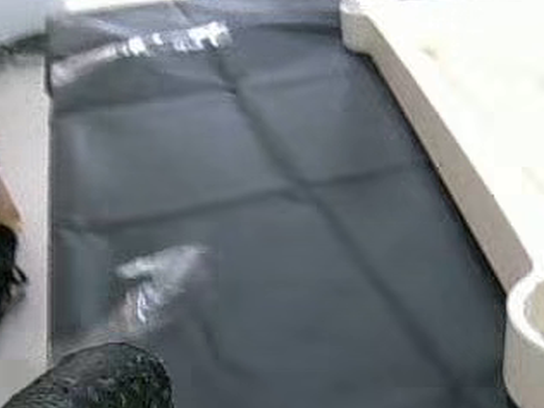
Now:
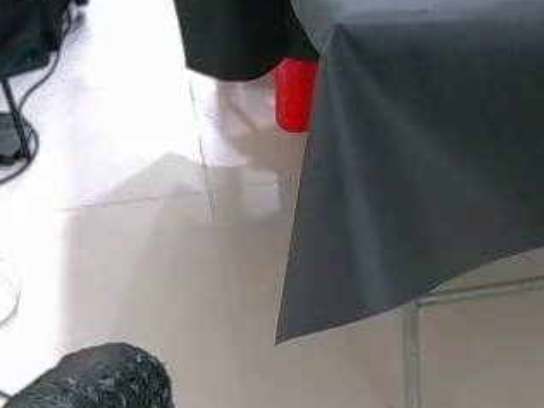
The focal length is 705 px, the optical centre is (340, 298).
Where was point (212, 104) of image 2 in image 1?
hidden
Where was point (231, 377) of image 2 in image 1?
out of view
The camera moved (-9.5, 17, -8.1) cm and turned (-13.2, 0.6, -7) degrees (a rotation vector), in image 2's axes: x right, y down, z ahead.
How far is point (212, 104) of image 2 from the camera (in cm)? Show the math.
In image 1: hidden, so can't triangulate
Depth by eye ≈ 130.0 cm
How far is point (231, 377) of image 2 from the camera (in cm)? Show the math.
In image 1: out of view, so can't triangulate
Depth by eye ≈ 94.6 cm
